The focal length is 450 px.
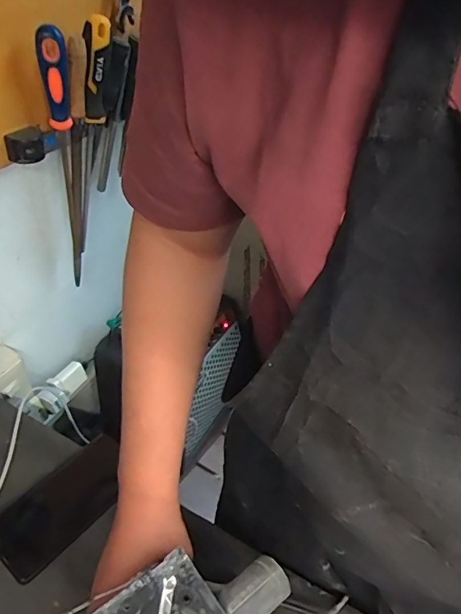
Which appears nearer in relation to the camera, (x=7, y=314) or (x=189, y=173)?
(x=189, y=173)

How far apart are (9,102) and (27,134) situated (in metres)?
0.036

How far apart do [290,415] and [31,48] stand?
470 millimetres

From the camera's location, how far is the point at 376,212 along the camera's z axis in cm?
19.2

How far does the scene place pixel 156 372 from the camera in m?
0.396

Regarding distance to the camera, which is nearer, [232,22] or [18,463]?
[232,22]

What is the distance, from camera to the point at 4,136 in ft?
1.619

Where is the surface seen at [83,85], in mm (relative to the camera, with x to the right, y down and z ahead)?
(-168, -252, 511)

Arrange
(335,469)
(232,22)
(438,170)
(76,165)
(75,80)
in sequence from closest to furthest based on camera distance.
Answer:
1. (438,170)
2. (232,22)
3. (335,469)
4. (75,80)
5. (76,165)

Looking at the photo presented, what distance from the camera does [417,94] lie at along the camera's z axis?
168mm

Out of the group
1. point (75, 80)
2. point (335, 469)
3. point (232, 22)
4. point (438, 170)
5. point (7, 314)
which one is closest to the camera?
point (438, 170)

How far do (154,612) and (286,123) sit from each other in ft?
1.066

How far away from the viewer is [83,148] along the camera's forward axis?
566 millimetres

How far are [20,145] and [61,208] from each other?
15.2cm

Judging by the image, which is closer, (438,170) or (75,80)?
(438,170)

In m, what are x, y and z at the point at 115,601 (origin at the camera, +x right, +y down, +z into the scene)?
(-0.081, 0.207, 0.311)

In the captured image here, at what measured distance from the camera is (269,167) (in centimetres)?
21.4

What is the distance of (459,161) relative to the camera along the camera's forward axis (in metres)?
0.170

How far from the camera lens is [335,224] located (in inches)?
8.24

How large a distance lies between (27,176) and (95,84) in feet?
0.469

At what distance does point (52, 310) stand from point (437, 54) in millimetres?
671

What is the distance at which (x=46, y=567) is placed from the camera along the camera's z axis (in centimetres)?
44.8

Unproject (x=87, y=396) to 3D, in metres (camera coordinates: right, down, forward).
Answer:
(-0.301, 0.188, 0.935)
